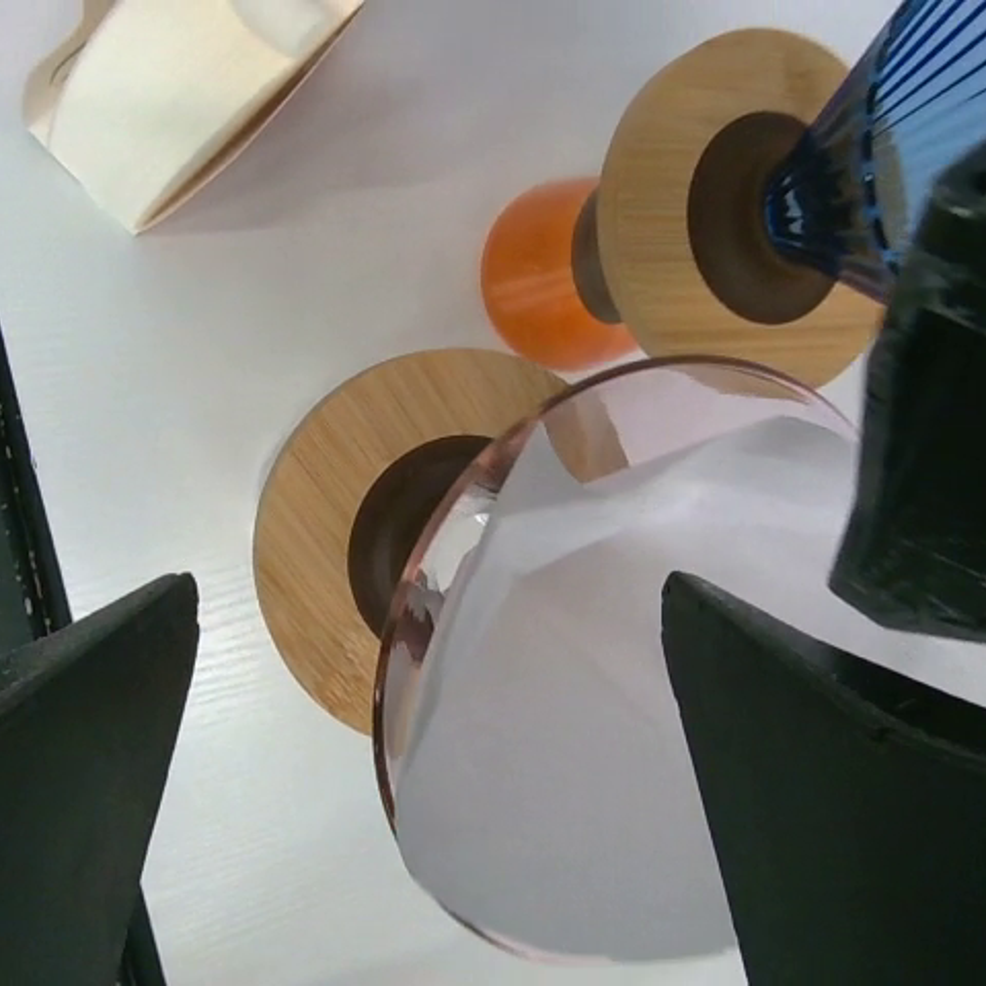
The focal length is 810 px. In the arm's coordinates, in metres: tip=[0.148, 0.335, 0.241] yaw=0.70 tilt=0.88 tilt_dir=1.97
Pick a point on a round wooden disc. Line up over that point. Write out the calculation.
Round wooden disc: pixel (740, 72)
Going straight down, the gripper lands at: (425, 588)
Gap right in the picture: about 0.132 m
Gap up in the picture: about 0.145 m
Picture right, in the arm's axes = (cos(yaw), sin(yaw)) = (cos(0.70), sin(0.70)) = (0.765, 0.644)
Picture up, in the arm's axes = (-sin(yaw), cos(yaw)) = (-0.644, 0.765)
Move = gap right * picture right + gap up * picture up = 0.132 * (0.765, 0.644) + 0.145 * (-0.644, 0.765) = (0.008, 0.196) m
Goal = tip + move = (0.148, 0.335) + (0.008, 0.196) = (0.156, 0.531) m
Length of the move = sqrt(0.008^2 + 0.196^2) = 0.196 m
Lined up to begin with (within 0.02 m)? 0.196 >= 0.02, so no
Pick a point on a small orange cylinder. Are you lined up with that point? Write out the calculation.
Small orange cylinder: pixel (543, 286)
Going straight down, the gripper lands at: (425, 588)
Gap right in the picture: about 0.110 m
Gap up in the picture: about 0.093 m
Picture right, in the arm's axes = (cos(yaw), sin(yaw)) = (cos(0.70), sin(0.70)) = (0.765, 0.644)
Picture up, in the arm's axes = (-sin(yaw), cos(yaw)) = (-0.644, 0.765)
Move = gap right * picture right + gap up * picture up = 0.110 * (0.765, 0.644) + 0.093 * (-0.644, 0.765) = (0.024, 0.142) m
Goal = tip + move = (0.148, 0.335) + (0.024, 0.142) = (0.172, 0.477) m
Length of the move = sqrt(0.024^2 + 0.142^2) = 0.144 m
Lined up (within 0.02 m)? 0.144 >= 0.02, so no
